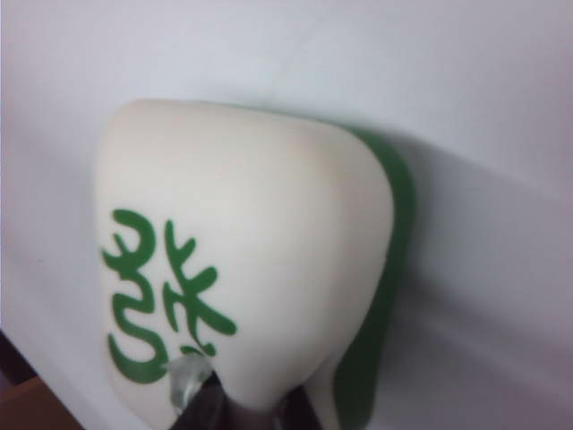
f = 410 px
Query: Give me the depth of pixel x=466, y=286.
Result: It's roughly 12.3 centimeters from the lens.
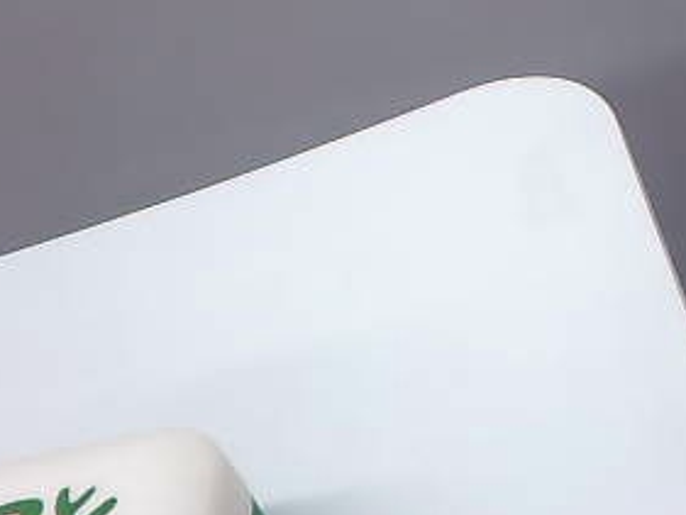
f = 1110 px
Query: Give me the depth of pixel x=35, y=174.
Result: It's roughly 93.2 centimeters from the lens.
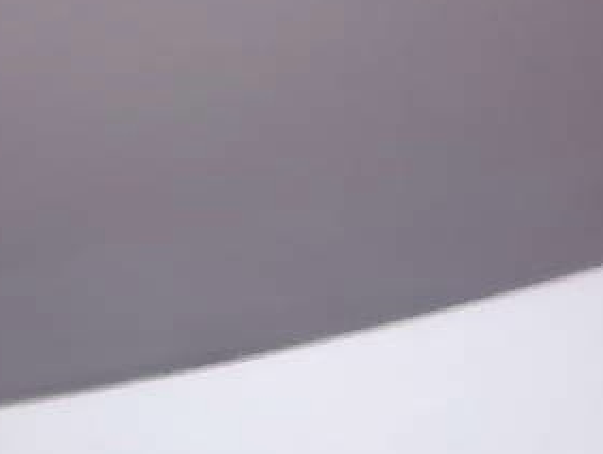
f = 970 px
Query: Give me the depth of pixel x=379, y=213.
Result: It's roughly 85.7 centimeters from the lens.
